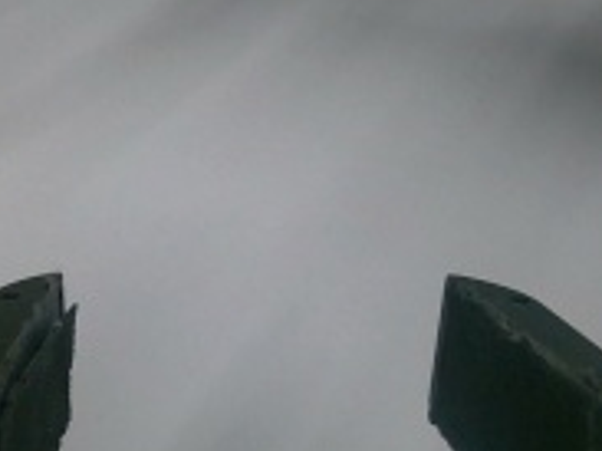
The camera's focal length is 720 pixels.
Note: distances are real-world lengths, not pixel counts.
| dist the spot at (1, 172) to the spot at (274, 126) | 9.9 centimeters |
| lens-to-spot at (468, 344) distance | 9.7 centimeters |
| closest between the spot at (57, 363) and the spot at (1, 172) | The spot at (57, 363) |
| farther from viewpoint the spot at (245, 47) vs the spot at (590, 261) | The spot at (245, 47) |
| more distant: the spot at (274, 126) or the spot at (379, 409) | The spot at (274, 126) |
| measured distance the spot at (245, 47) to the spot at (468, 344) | 22.3 centimeters |
